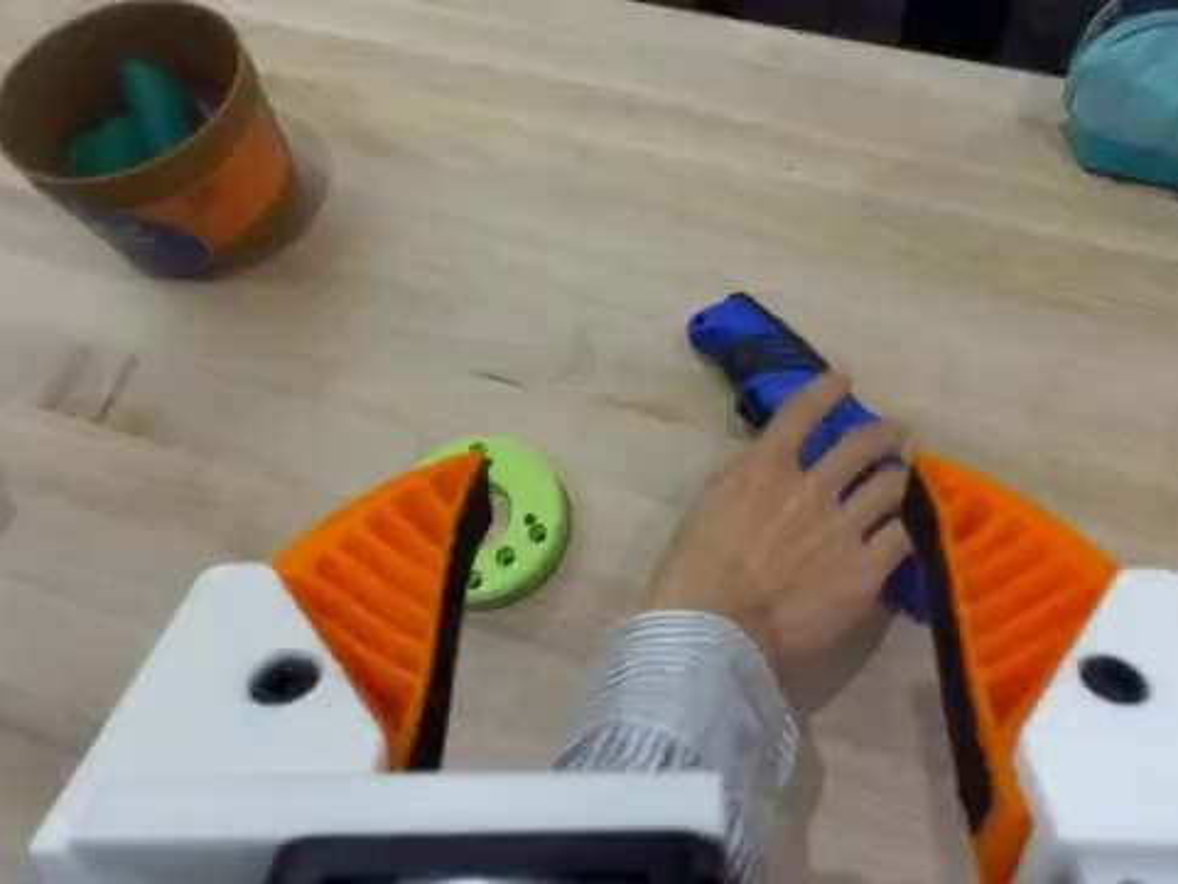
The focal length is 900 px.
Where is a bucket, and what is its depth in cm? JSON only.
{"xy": [192, 212], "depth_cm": 50.5}
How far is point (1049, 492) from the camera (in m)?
0.49
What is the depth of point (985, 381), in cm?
51.0
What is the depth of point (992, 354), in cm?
51.5
